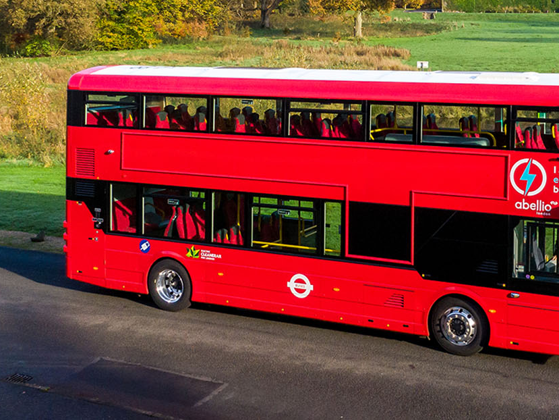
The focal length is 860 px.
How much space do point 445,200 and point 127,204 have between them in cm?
569

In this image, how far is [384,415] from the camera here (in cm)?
997

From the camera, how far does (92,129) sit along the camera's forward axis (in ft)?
48.3

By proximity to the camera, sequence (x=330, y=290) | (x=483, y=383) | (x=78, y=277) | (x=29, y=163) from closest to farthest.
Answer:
(x=483, y=383), (x=330, y=290), (x=78, y=277), (x=29, y=163)

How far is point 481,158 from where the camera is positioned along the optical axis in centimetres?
1148

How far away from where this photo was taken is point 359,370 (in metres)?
11.6

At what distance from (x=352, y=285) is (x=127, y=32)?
209 feet

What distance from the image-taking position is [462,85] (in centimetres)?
1178

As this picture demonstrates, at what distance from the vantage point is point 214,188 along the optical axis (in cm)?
1377

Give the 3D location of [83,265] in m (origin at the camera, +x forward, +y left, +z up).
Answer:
(15.33, 3.40, -0.97)

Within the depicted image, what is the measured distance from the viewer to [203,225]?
14.1 m

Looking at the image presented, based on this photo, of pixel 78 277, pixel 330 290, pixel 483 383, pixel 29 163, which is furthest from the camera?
pixel 29 163

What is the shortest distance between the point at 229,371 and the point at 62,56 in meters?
60.3

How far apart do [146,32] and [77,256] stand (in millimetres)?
60764

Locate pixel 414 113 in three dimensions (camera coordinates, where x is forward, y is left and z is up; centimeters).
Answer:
(1208, -190, 137)

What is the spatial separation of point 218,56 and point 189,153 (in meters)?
52.4

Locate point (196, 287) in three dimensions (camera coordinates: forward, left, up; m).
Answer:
(14.33, 1.35, -1.28)

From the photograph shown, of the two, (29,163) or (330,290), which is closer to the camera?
(330,290)

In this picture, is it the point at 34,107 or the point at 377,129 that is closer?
the point at 377,129

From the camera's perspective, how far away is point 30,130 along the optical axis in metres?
36.9

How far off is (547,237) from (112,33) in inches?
2561

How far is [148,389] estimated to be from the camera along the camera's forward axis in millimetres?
10988

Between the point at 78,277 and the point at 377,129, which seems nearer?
the point at 377,129
